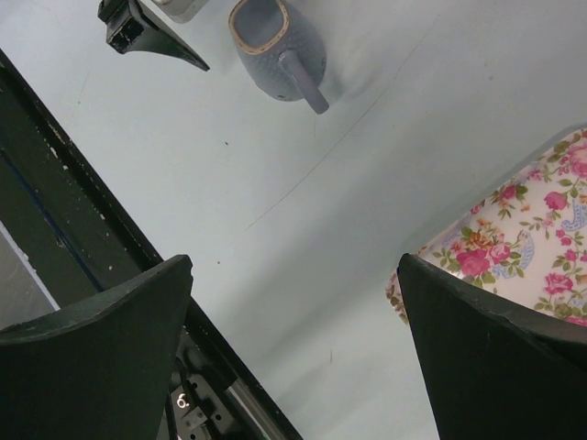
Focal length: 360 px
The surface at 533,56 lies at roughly 29 cm from the camera.
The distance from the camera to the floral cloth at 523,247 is 29 cm.
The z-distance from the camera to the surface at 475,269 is 30 cm.
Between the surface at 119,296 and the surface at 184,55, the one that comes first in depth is the surface at 119,296.
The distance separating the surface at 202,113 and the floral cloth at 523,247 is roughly 32 cm.
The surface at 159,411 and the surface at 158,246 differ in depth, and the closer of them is the surface at 159,411.
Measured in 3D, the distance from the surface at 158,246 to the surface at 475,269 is 31 cm.
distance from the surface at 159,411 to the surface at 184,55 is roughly 24 cm
